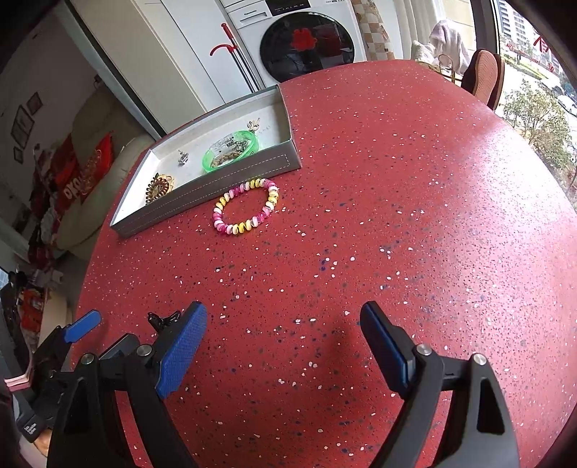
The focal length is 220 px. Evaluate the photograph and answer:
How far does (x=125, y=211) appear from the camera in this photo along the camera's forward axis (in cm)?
29.8

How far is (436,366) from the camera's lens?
5.6 cm

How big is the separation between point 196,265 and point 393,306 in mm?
177

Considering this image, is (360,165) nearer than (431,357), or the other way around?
(431,357)

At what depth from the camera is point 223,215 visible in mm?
227

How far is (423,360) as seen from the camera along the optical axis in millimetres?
61

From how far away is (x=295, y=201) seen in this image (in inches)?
7.92

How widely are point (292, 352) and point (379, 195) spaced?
143 mm

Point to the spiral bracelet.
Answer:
(247,207)

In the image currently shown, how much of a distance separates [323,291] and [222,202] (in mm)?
142

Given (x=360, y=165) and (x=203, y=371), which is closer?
(x=203, y=371)

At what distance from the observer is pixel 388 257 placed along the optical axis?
0.146 metres

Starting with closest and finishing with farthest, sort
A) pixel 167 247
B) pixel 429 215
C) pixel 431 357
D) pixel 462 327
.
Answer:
pixel 431 357 < pixel 462 327 < pixel 429 215 < pixel 167 247

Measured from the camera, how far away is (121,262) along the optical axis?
0.883 ft

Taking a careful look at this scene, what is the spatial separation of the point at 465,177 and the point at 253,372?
0.247 meters

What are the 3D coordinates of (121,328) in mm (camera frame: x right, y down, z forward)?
(-196, 101, 205)

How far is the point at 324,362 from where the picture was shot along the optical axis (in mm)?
126

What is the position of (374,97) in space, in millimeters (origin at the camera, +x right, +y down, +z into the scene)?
(138, -223, 257)
